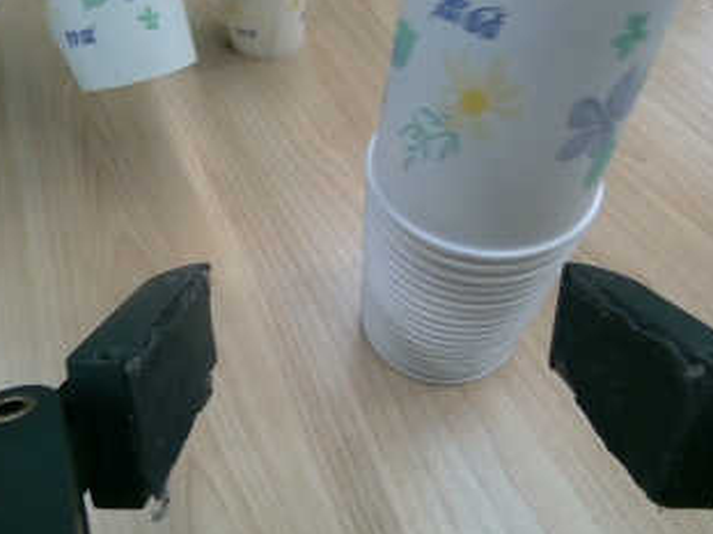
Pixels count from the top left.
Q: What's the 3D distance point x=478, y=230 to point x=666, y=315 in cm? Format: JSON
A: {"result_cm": 6.0}
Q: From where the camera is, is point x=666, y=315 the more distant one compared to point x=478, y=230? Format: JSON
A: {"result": false}
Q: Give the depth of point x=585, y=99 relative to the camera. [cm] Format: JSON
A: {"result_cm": 10.4}
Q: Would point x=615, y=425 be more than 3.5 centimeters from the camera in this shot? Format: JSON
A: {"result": true}
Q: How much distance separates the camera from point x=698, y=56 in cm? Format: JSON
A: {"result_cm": 35.0}
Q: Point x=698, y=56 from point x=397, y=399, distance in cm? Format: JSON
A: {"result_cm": 32.9}
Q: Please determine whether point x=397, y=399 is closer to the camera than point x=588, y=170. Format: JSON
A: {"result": false}
